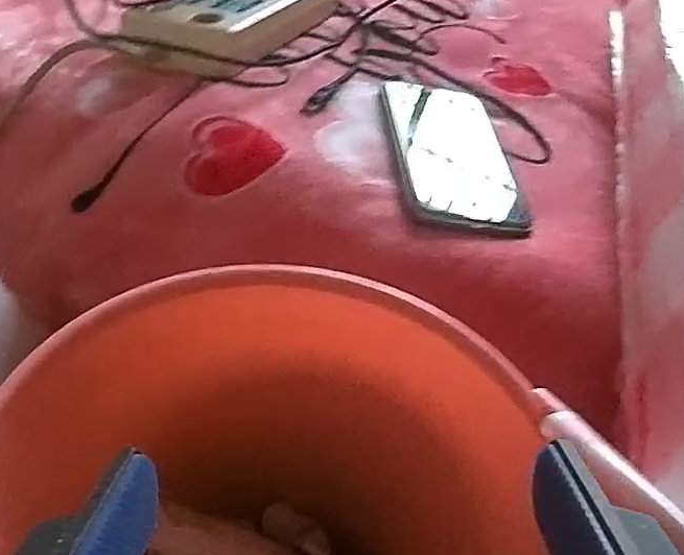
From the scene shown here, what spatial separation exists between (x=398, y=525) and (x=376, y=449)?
55 mm

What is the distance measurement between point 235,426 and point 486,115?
24.1 cm

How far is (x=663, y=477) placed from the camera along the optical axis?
158 mm

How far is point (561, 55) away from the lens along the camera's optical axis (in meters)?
0.475

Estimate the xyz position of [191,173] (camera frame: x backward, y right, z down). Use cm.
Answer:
(-31.6, -7.6, -5.3)

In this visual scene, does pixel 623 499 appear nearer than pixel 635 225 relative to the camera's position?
Yes

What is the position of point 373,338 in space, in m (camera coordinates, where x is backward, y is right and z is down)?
(-0.247, 0.012, 0.024)

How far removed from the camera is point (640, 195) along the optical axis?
0.279 meters

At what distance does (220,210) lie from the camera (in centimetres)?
30.6

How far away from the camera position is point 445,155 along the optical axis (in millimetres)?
341

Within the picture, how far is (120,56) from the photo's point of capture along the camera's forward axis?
37.6 centimetres

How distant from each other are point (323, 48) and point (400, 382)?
26.1 cm

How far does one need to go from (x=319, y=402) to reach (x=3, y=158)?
240 millimetres

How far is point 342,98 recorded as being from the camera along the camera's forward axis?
372mm

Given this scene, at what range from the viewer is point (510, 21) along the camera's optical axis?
19.96 inches

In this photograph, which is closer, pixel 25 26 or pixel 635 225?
pixel 635 225

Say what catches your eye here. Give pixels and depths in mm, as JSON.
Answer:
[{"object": "power strip", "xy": [239, 10], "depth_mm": 389}, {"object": "phone", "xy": [458, 162], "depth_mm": 340}, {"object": "pink bucket", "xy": [187, 339], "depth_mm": 236}]

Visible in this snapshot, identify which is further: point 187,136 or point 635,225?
point 187,136
